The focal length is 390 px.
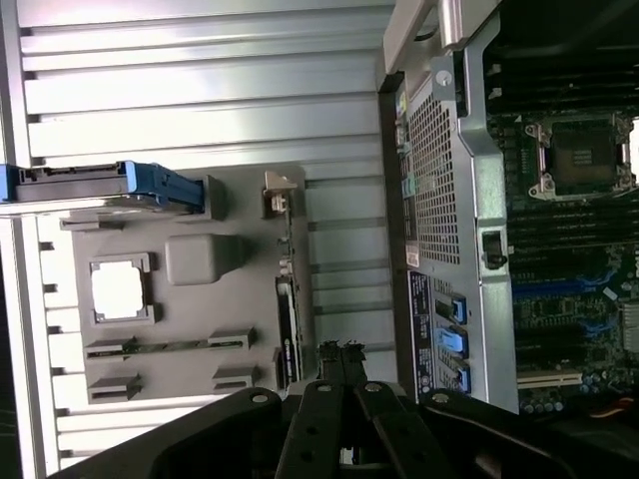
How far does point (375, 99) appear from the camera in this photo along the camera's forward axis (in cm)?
36.7

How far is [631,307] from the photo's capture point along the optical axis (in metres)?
0.35

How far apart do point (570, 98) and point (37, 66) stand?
49.4 cm

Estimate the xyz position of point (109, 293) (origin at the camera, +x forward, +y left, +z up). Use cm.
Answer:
(34.9, 18.7, -4.4)

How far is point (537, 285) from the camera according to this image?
1.162 ft

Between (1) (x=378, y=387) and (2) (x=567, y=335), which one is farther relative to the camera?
(2) (x=567, y=335)

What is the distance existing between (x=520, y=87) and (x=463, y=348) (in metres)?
0.25

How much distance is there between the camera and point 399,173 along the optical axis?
0.35 meters

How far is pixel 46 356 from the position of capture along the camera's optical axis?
14.66 inches

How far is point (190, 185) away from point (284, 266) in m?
0.09

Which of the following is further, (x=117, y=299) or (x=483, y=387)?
(x=117, y=299)

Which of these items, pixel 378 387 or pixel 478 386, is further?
pixel 478 386

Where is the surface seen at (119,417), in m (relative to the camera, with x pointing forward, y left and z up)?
(0.376, 0.192, -0.168)

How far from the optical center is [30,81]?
36.7 centimetres

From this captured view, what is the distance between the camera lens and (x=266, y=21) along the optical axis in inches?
14.36

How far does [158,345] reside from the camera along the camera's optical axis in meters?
0.36

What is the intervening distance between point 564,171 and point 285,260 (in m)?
0.27
